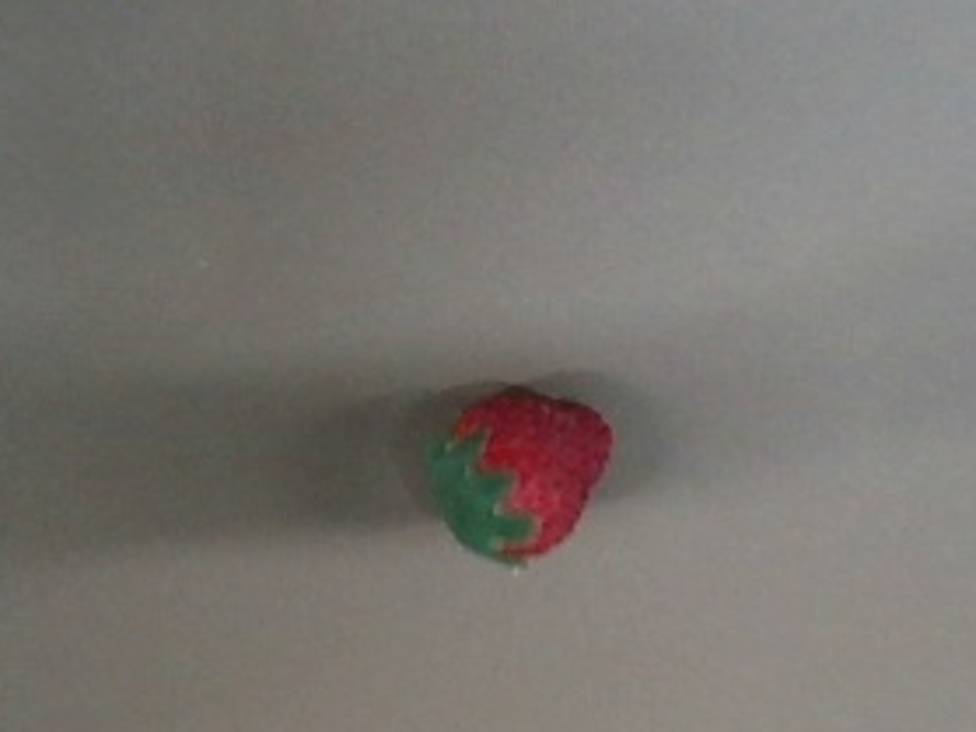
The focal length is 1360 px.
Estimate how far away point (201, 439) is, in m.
0.276
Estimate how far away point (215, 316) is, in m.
0.263
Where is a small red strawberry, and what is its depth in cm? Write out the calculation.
Pixel: (519, 460)
Opposite edges: (473, 549), (549, 396)
Apparent size = sqrt((549 - 473)^2 + (549 - 396)^2) = 171 px
Physical size: about 3.3 cm
Distance = focal length * physical size / apparent size = 1360 * 3.3 / 171 = 26.2 cm
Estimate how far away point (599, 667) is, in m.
0.304
